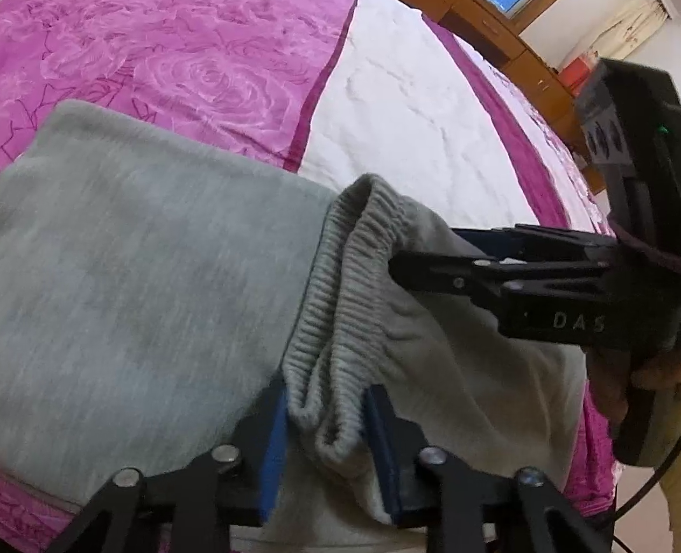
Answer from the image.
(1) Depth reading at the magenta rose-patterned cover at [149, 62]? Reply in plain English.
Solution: Maybe 14.8 centimeters.
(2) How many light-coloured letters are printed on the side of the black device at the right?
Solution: Three
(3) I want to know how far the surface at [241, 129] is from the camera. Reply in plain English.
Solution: About 15.9 centimeters.
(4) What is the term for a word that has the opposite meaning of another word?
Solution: A word with the opposite meaning of another is called an antonym.
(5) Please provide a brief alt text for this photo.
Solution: Black grippers handling a grey-green garment on patterned bedding
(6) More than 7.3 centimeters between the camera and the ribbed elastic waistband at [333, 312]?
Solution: Yep.
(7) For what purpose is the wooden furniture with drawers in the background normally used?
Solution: Storing belongings
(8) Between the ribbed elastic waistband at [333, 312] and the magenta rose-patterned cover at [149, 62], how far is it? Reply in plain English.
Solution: Looks like 18.9 centimeters.
